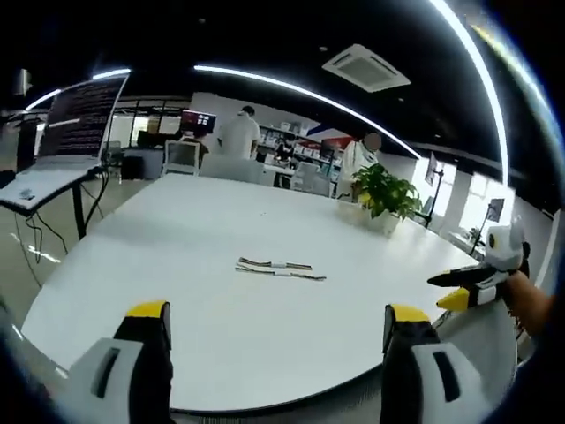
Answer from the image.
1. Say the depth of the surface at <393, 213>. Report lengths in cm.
76.6
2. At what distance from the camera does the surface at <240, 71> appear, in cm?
292.0
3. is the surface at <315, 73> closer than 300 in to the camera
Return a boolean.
true
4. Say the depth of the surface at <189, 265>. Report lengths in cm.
30.7
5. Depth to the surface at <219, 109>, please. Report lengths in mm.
4607
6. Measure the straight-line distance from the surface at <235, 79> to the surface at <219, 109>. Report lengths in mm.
1154
